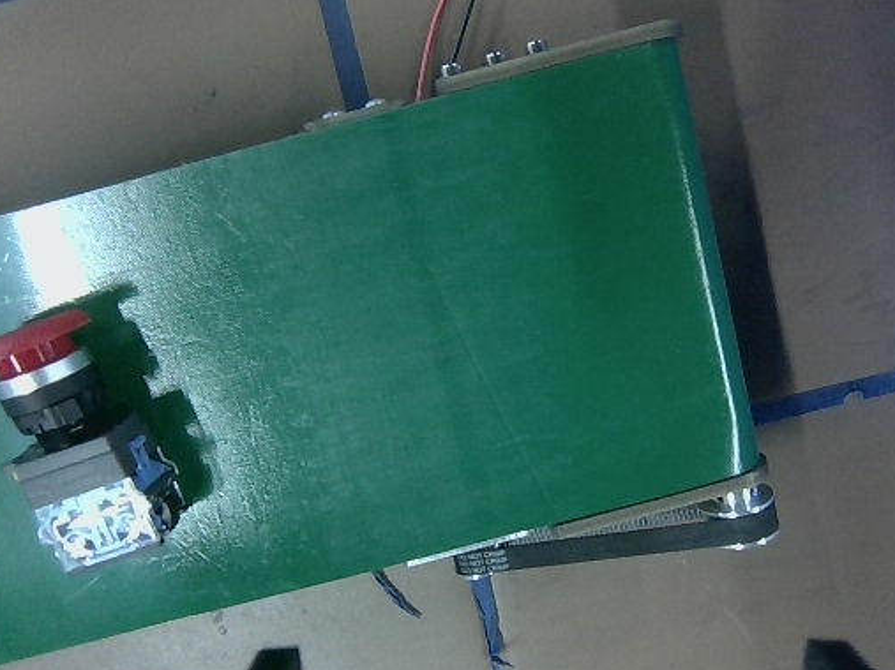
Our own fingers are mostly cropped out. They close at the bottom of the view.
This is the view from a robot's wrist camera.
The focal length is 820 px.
<question>How big is the sideways gap from the hand to the red-capped button, and which way? A rough figure will do.</question>
<answer>15 cm left.</answer>
<question>In the tool frame, what's the up-or-down component of the offset to the red-capped button from the tool axis? A rough figure will do.</question>
<answer>5 cm up.</answer>
<question>Tell me the along-axis distance from the gripper's tips to the red-capped button. A rough figure will do.</question>
<answer>About 10 cm.</answer>
